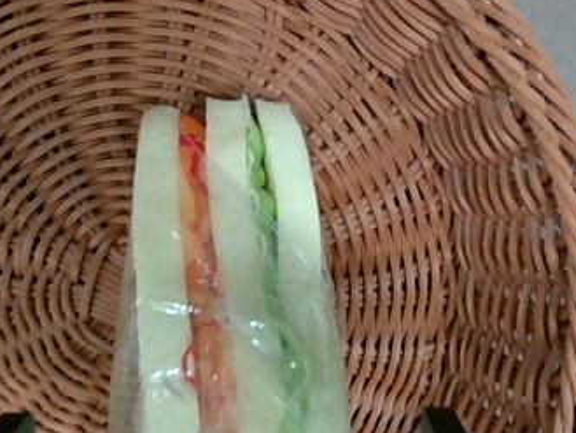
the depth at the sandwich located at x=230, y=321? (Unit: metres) 0.162
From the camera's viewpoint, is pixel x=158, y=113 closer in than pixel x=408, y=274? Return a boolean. true
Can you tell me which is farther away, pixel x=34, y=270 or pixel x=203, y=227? pixel x=34, y=270
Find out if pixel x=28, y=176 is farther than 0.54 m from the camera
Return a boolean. false
